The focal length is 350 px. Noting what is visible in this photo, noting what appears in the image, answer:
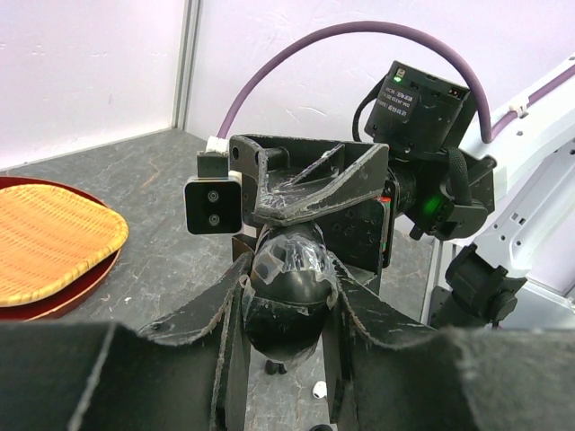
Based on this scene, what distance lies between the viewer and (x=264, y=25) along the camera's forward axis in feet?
2.557

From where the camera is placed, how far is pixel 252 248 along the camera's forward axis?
21.9 centimetres

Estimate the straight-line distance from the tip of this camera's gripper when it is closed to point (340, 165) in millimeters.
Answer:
57

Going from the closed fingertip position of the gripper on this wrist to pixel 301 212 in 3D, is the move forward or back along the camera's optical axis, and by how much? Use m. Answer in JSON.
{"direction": "back", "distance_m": 0.025}

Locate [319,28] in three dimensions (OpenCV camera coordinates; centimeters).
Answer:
(5.6, -39.6, 73.4)

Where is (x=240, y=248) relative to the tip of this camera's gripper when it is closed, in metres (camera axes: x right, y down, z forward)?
(-0.033, 0.002, 0.082)

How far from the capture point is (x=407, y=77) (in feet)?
0.749

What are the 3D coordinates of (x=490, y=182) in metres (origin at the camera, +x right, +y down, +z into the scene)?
(0.163, -0.028, 0.288)

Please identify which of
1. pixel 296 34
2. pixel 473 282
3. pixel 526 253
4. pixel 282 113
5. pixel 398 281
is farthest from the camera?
pixel 282 113

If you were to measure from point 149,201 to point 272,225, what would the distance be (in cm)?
55.1

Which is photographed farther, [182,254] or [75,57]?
[75,57]

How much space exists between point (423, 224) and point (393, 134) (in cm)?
8.4

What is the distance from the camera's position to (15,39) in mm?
546

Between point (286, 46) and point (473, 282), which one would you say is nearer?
point (473, 282)

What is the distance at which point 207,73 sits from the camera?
0.881m

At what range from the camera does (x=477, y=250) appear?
463mm

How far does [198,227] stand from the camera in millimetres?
258

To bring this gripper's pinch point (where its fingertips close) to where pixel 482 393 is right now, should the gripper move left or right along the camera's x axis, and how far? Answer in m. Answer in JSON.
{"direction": "right", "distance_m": 0.018}

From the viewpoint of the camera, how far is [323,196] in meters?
0.135

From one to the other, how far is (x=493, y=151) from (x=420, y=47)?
0.471 meters

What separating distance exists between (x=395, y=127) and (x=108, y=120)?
0.719 m

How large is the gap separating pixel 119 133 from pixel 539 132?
31.57 inches

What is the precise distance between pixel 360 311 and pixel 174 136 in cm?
88.4

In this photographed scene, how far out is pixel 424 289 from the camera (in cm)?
62.2

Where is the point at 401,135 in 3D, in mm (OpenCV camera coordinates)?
(75, -56, 242)

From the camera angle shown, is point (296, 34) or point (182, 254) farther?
point (296, 34)

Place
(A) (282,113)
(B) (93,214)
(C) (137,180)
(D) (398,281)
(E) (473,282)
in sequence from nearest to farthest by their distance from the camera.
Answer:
1. (E) (473,282)
2. (B) (93,214)
3. (D) (398,281)
4. (C) (137,180)
5. (A) (282,113)
